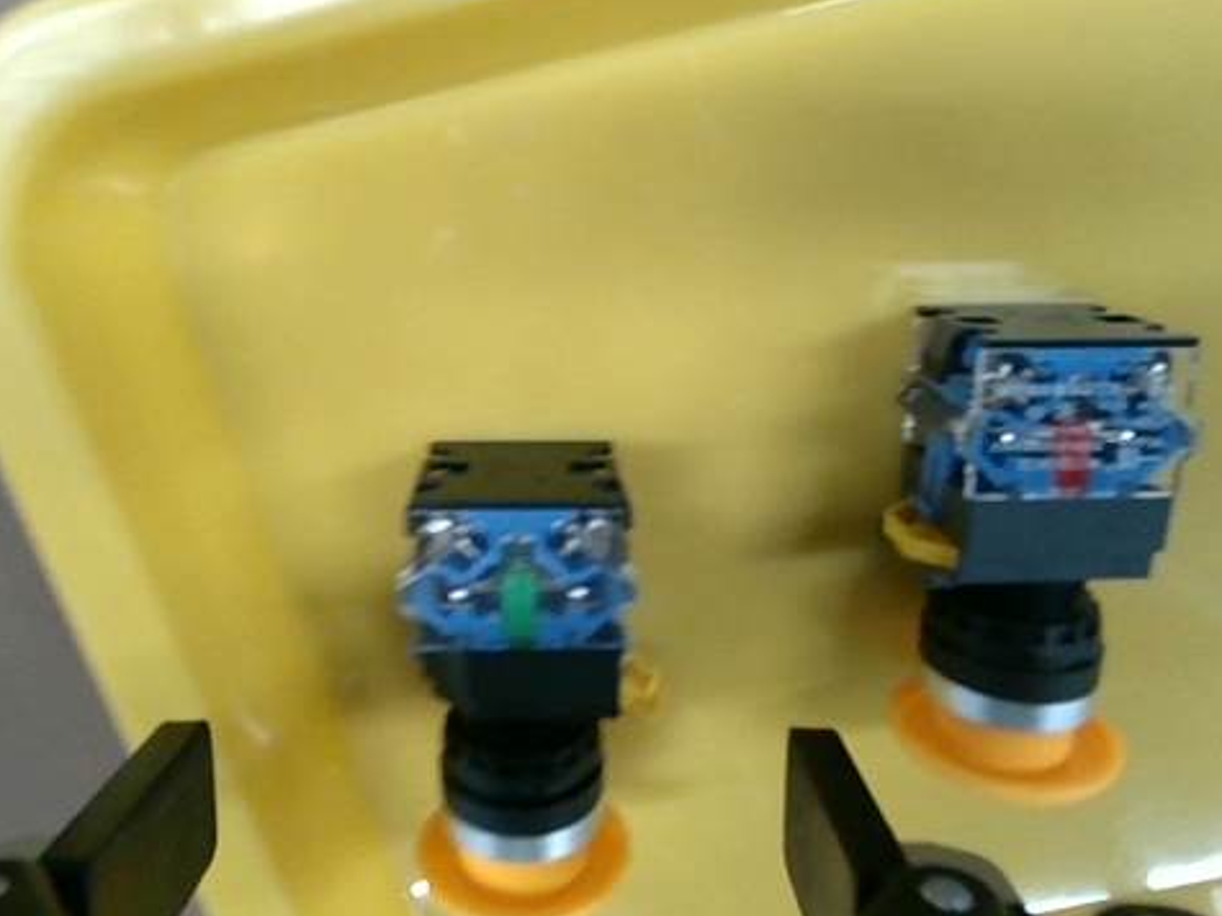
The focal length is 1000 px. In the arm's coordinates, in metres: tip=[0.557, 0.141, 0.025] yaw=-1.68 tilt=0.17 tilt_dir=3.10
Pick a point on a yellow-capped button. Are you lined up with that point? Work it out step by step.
Yellow-capped button: pixel (520, 662)
Spot straight below the gripper: (512, 755)
Gap right in the picture ≈ 0.002 m
Gap up in the picture ≈ 0.018 m
Picture right, in the arm's axes = (cos(yaw), sin(yaw)) = (cos(-1.68), sin(-1.68)) = (-0.109, -0.994)
Picture up, in the arm's axes = (-sin(yaw), cos(yaw)) = (0.994, -0.109)
Move = gap right × picture right + gap up × picture up = 0.002 × (-0.109, -0.994) + 0.018 × (0.994, -0.109) = (0.018, -0.004) m
New position = tip + move = (0.557, 0.141) + (0.018, -0.004) = (0.575, 0.137) m
Distance to move = √(0.018² + (-0.004)²) = 0.018 m
Lined up (within 0.02 m)? 0.018 < 0.02, so yes
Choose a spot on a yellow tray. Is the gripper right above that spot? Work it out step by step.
Yellow tray: pixel (780, 104)
Spot straight below the gripper: (512, 755)
Gap right in the picture ≈ 0.045 m
Gap up in the picture ≈ 0.103 m
Picture right, in the arm's axes = (cos(yaw), sin(yaw)) = (cos(-1.68), sin(-1.68)) = (-0.109, -0.994)
Picture up, in the arm's axes = (-sin(yaw), cos(yaw)) = (0.994, -0.109)
Move = gap right × picture right + gap up × picture up = 0.045 × (-0.109, -0.994) + 0.103 × (0.994, -0.109) = (0.097, -0.056) m
New position = tip + move = (0.557, 0.141) + (0.097, -0.056) = (0.654, 0.085) m
Distance to move = √(0.097² + (-0.056)²) = 0.112 m
Lined up (within 0.02 m)? 0.112 ≥ 0.02, so no
